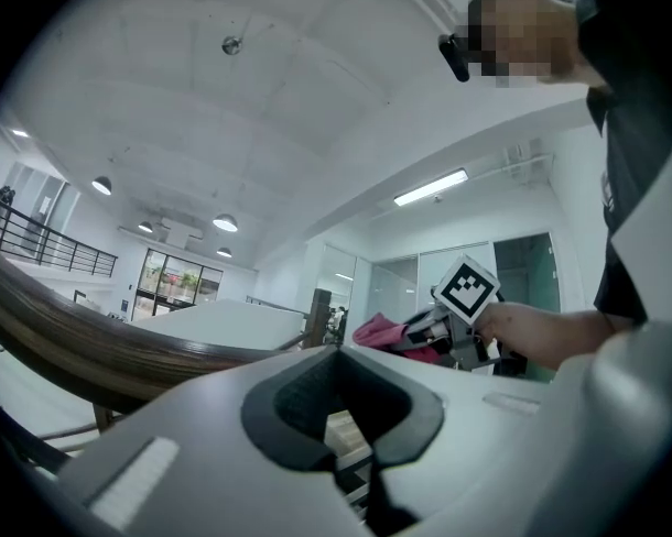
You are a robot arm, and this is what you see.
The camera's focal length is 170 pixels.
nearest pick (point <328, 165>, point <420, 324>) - point <420, 324>
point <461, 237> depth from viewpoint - 2.2 meters
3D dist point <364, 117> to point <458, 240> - 2.3 meters
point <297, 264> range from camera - 2.9 meters
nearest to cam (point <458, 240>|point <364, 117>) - point <364, 117>
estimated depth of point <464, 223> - 2.2 meters
